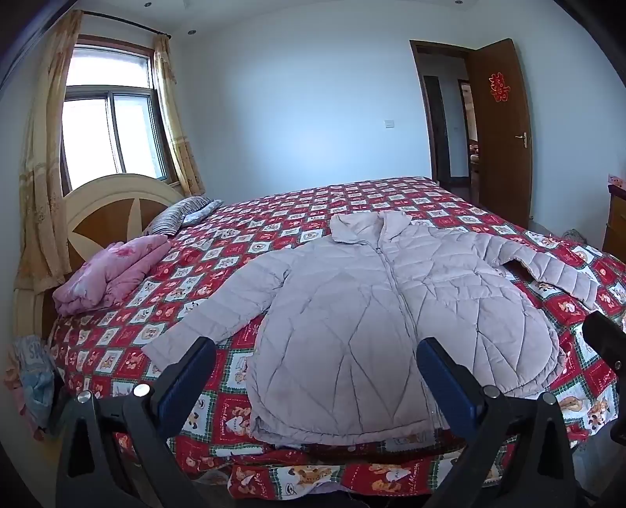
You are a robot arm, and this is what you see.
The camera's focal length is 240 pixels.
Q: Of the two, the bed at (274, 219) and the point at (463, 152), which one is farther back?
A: The point at (463, 152).
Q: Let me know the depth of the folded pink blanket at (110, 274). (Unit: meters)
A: 0.64 m.
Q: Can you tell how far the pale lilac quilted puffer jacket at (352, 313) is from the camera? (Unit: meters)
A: 0.38 m.
